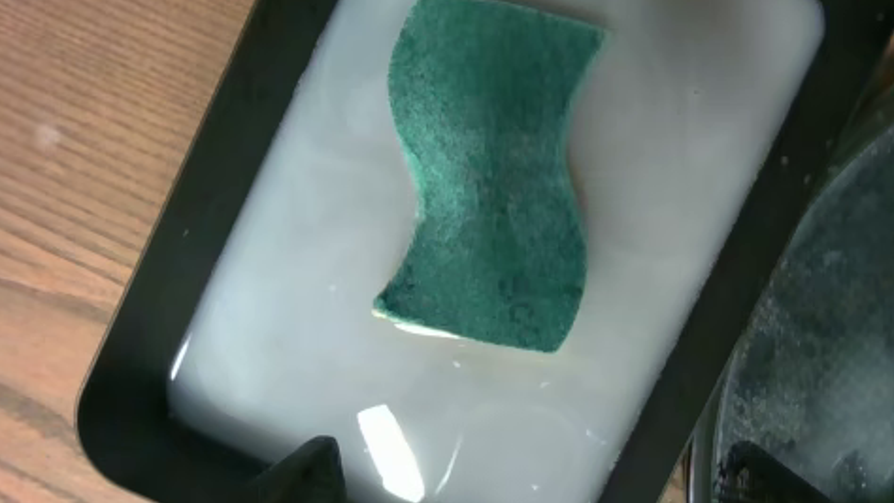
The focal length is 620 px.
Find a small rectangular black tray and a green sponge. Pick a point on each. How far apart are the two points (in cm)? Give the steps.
Small rectangular black tray: pixel (153, 454), depth: about 21.3 cm
Green sponge: pixel (493, 57), depth: about 20.1 cm
Offset in the image plane: about 18.1 cm
Depth offset = 21.3 - 20.1 = 1.2 cm
Distance = sqrt(offset in the image plane^2 + depth offset^2) = sqrt(18.1^2 + 1.2^2) = 18.1 cm
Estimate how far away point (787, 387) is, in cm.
24.0
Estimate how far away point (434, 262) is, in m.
0.207
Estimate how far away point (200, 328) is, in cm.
23.0
